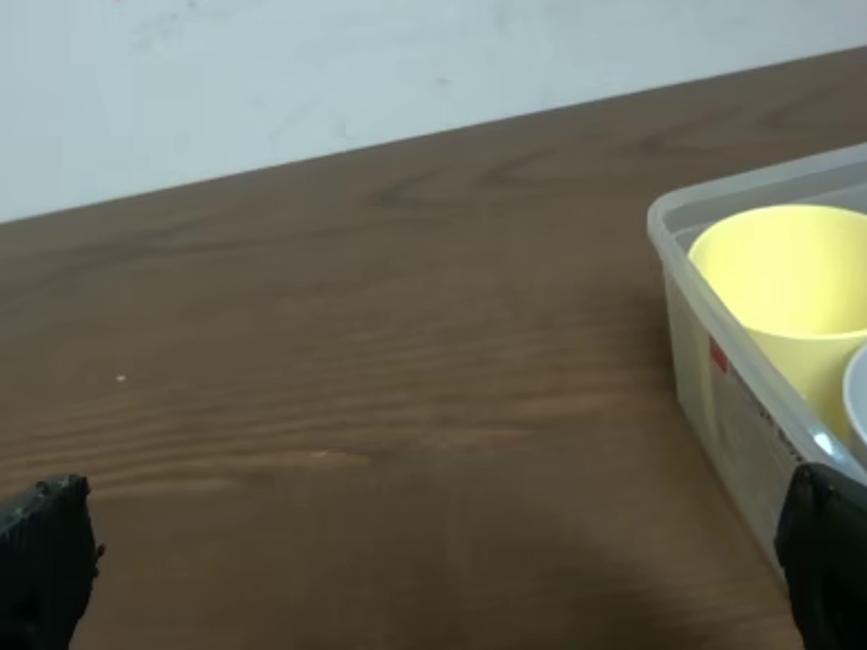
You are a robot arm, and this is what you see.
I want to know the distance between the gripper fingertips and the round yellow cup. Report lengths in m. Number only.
0.238
